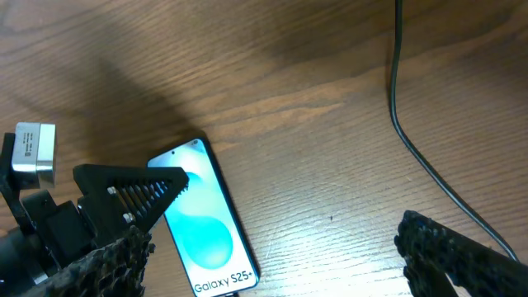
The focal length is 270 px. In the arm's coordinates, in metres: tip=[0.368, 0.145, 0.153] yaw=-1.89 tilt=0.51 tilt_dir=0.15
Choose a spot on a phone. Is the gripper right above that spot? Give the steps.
Phone: at (200, 214)
Where the gripper would land: (304, 189)
Error right in the image ~ -0.102 m
Error up in the image ~ -0.029 m
Image right, in the arm's axes = (cos(yaw), sin(yaw)) = (cos(-1.89), sin(-1.89)) = (-0.314, -0.949)
Image up, in the arm's axes = (-sin(yaw), cos(yaw)) = (0.949, -0.314)
Move = error right * image right + error up * image up = -0.102 * (-0.314, -0.949) + (-0.029) * (0.949, -0.314) = (0.005, 0.106) m
Target = tip + move = (0.368, 0.145) + (0.005, 0.106) = (0.373, 0.251) m
Length of the move = sqrt(0.005**2 + 0.106**2) = 0.106 m
Lined up (within 0.02 m)? 0.106 >= 0.02, so no
